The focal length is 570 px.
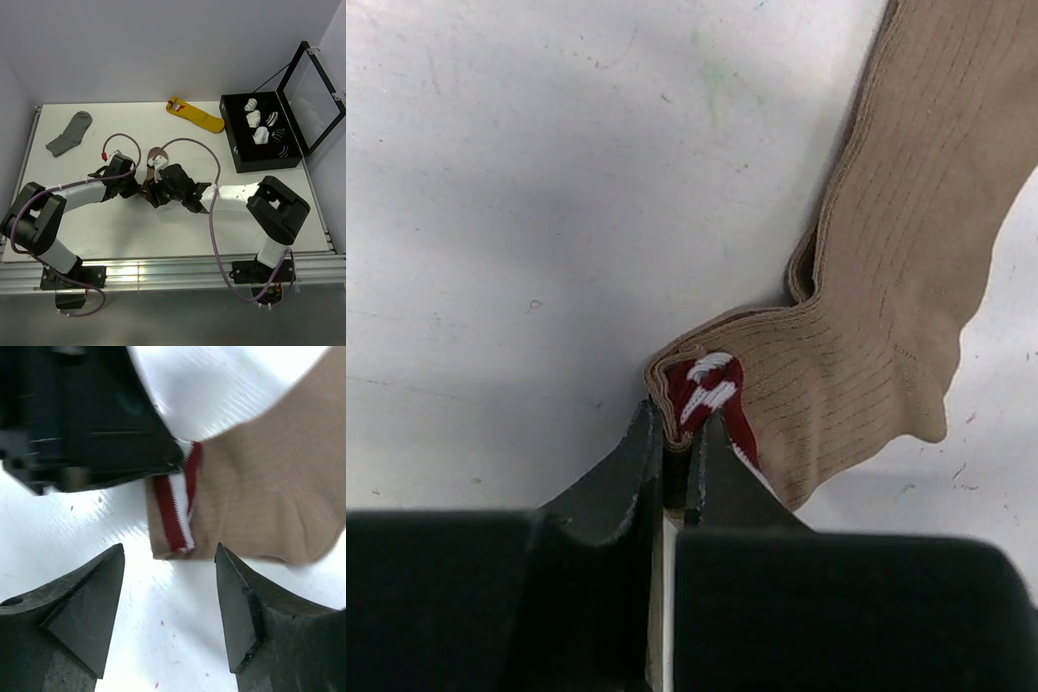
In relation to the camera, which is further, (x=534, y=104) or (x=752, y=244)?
(x=752, y=244)

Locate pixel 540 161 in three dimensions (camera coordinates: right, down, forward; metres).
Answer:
(-0.032, -0.040, 0.121)

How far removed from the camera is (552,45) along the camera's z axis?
114 mm

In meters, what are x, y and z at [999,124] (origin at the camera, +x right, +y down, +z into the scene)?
(0.096, -0.069, 0.171)

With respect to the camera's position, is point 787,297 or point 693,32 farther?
point 787,297

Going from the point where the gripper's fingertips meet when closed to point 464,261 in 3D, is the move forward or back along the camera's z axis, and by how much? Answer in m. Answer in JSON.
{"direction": "back", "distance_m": 0.026}

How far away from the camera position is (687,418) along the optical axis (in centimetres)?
12.9

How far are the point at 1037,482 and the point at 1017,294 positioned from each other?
0.121 meters

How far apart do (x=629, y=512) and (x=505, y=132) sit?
8.3cm

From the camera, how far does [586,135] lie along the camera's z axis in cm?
12.3

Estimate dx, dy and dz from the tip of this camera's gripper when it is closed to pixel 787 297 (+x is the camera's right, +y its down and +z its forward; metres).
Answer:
(0.029, -0.033, 0.015)

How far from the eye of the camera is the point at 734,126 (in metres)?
0.137

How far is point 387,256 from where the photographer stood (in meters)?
0.116

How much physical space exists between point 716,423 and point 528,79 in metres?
0.082

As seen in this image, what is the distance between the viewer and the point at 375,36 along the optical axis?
0.334 ft

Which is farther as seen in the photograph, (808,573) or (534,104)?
(534,104)

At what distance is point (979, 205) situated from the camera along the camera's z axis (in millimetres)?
180

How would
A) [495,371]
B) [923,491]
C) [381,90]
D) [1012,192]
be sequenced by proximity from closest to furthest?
1. [381,90]
2. [495,371]
3. [1012,192]
4. [923,491]

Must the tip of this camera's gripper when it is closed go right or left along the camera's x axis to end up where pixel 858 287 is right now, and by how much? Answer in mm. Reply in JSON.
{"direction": "right", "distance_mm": 51}

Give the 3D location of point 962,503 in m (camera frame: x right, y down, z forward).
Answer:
(0.124, 0.072, 0.253)

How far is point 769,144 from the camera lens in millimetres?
143

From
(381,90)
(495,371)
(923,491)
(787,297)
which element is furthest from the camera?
(923,491)

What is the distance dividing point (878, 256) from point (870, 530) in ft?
0.486

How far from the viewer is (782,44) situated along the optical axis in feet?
0.440

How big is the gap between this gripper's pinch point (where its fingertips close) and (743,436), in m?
0.019

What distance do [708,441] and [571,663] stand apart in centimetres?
6.8

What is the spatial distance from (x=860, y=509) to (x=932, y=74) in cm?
15.5
